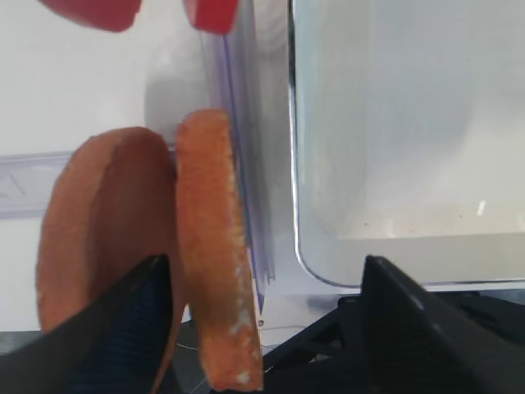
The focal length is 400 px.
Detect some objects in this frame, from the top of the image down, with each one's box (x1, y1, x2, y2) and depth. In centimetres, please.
clear plastic tray: [293, 0, 525, 286], 18.0 cm
clear plastic container: [0, 0, 267, 305], 17.2 cm
clear plastic tray: [0, 153, 71, 219], 19.9 cm

